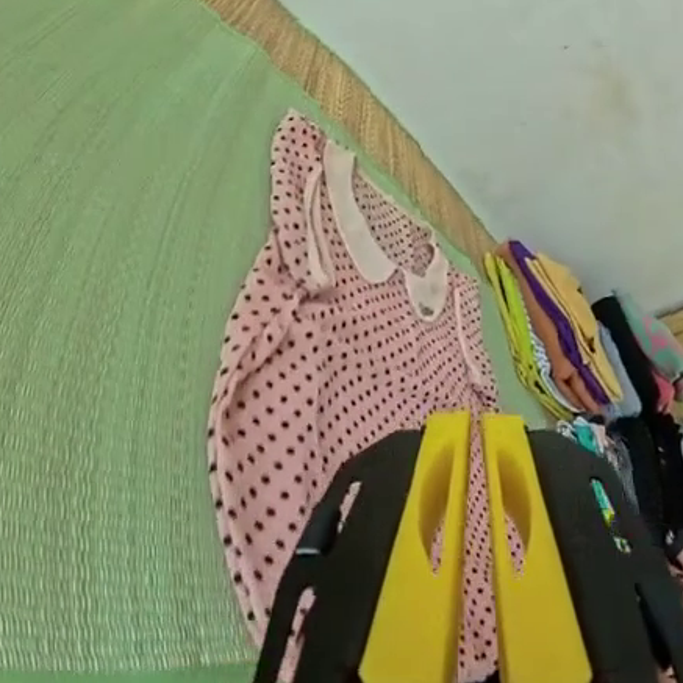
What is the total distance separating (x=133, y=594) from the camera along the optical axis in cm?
20.7

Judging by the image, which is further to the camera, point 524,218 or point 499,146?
point 524,218

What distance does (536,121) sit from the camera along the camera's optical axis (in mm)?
922

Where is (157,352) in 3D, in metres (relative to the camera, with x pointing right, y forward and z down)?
(-0.129, 0.303, 0.003)

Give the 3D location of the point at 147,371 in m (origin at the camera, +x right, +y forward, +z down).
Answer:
(-0.131, 0.290, 0.015)

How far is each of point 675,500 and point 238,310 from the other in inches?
49.57

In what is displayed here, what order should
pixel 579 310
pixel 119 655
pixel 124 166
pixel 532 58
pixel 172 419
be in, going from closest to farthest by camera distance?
pixel 119 655
pixel 172 419
pixel 124 166
pixel 532 58
pixel 579 310

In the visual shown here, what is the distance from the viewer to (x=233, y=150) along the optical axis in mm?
467

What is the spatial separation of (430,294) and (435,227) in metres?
0.245

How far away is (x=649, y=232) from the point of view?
3.978 ft

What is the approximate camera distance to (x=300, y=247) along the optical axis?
458 millimetres

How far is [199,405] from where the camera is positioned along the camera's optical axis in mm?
308

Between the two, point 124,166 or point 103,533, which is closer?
point 103,533

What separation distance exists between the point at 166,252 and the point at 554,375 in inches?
32.15

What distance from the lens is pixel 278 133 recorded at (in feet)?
1.730

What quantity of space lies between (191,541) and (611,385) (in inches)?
39.73

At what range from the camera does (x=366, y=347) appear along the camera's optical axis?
48.6 centimetres

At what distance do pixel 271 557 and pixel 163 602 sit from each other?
3.12 inches

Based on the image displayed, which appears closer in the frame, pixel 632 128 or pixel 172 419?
pixel 172 419

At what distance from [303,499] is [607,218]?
4.260ft

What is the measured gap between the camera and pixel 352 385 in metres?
0.449

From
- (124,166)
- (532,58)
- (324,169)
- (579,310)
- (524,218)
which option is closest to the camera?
(124,166)

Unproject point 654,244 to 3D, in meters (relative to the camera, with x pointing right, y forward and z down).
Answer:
(1.041, 1.261, -0.392)
